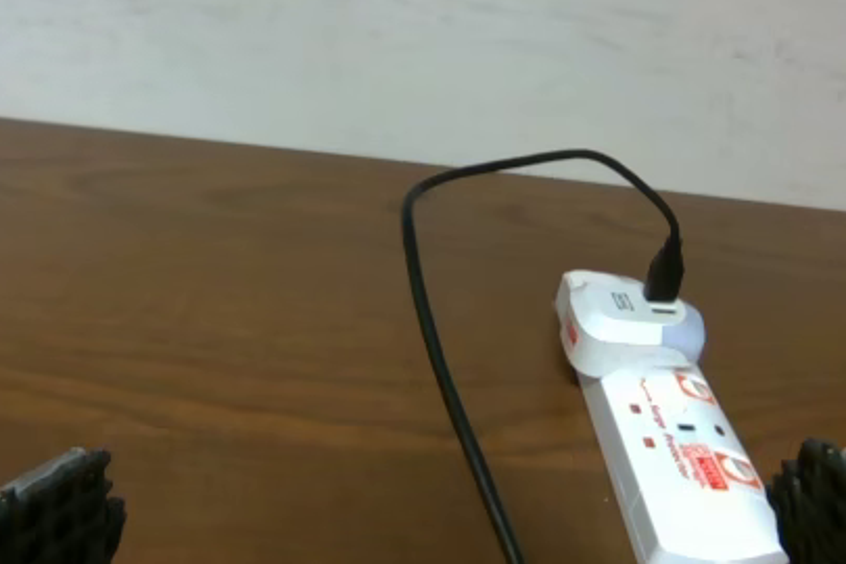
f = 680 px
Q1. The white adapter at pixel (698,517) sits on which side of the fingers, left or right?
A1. Right

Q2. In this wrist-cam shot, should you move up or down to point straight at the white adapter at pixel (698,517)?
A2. Down

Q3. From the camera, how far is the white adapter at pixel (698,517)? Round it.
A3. About 28 cm

